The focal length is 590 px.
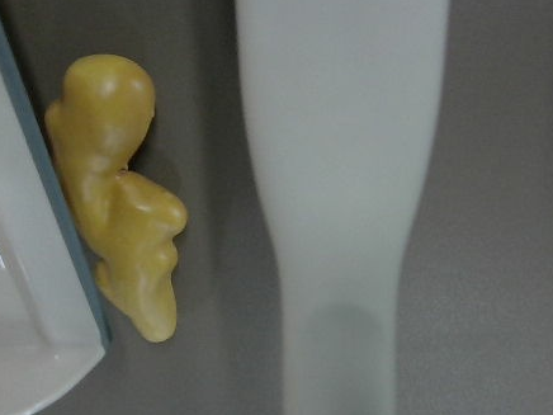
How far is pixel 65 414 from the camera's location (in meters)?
0.322

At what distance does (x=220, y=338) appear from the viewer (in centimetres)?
29.9

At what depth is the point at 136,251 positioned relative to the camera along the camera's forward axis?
0.840 ft

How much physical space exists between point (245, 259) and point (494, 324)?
12.5 centimetres

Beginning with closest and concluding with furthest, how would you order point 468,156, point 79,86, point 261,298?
point 79,86 → point 468,156 → point 261,298

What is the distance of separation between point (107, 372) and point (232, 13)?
0.194 meters

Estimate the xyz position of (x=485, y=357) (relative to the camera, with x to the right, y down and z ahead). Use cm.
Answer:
(10.4, 7.4, 29.3)

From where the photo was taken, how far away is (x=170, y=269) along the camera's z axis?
0.886ft

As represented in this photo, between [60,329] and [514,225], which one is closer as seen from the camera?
[514,225]

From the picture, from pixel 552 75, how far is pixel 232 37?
133 millimetres

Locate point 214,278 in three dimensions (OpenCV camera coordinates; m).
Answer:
(-0.030, 0.035, 0.286)

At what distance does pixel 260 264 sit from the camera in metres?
0.282

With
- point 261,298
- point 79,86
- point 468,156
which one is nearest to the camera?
point 79,86

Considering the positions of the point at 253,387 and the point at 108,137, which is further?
the point at 253,387

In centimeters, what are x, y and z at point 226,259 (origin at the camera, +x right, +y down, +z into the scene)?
(-2.4, 2.5, 28.2)

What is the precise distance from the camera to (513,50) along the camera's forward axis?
0.237 m

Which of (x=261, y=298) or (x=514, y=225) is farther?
(x=261, y=298)

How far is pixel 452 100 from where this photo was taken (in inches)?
9.71

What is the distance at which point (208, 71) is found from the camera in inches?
9.79

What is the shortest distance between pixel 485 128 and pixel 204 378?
0.186 meters

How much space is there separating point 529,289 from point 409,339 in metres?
0.062

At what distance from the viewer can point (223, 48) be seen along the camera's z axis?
0.802 ft
